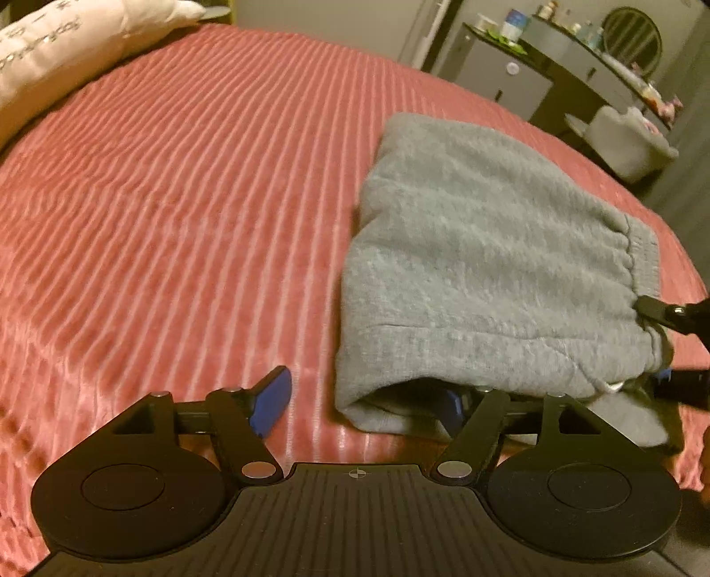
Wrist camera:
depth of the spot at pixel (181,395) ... 16.4 centimeters
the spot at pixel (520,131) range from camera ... 46.1 centimeters
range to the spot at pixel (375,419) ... 16.0 centimeters
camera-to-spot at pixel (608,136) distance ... 109.1 centimeters
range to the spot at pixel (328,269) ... 22.9 centimeters
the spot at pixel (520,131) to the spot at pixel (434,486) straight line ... 57.1 centimeters
